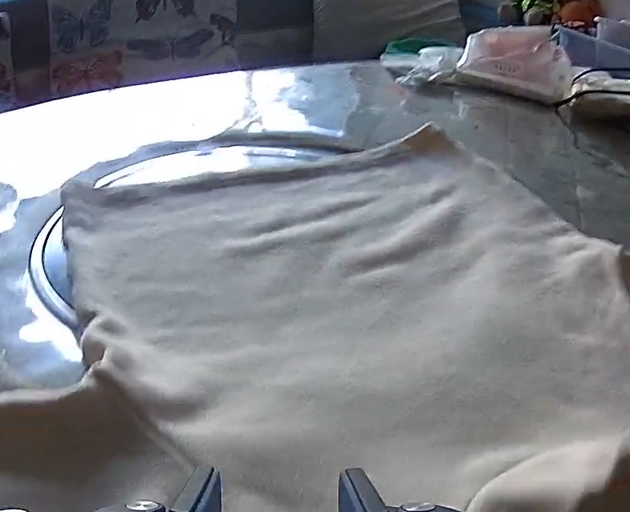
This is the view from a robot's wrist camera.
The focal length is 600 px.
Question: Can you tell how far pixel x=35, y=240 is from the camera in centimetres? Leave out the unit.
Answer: 32.9

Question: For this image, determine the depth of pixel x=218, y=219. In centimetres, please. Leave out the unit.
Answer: 34.7

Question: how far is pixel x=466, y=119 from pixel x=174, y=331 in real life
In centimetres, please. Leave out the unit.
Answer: 38.4

